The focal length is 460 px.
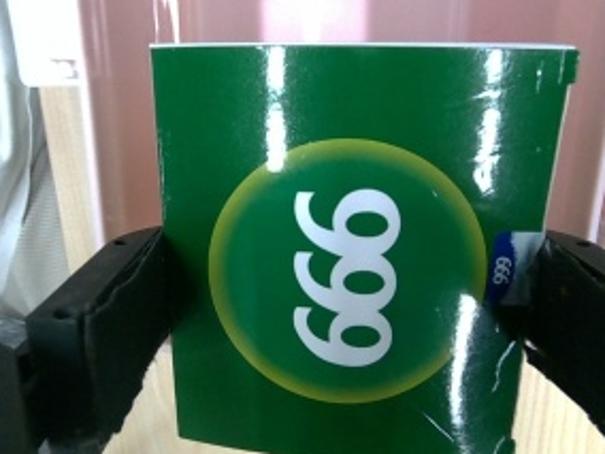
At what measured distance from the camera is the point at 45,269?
0.348 m

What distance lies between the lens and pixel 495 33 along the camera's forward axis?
0.784ft

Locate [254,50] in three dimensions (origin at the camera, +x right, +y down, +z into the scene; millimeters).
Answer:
(-8, -30, 77)

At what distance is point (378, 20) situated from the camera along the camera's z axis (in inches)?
9.51

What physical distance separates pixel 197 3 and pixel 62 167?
4.71 inches

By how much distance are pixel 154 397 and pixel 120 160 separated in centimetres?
20.7

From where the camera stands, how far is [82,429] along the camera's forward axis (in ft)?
0.221

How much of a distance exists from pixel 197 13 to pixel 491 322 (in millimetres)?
218

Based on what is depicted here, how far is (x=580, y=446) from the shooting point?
1.055 feet

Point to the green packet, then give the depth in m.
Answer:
(352, 246), 0.085 m

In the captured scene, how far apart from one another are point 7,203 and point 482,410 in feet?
1.122

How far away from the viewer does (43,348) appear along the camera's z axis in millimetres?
64

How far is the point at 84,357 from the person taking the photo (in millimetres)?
64

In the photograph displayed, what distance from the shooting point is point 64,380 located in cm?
6.5

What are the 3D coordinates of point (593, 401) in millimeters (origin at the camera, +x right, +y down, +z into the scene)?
(47, 28, 74)

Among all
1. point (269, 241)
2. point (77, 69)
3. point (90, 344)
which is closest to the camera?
point (90, 344)

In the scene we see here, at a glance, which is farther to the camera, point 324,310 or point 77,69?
point 77,69
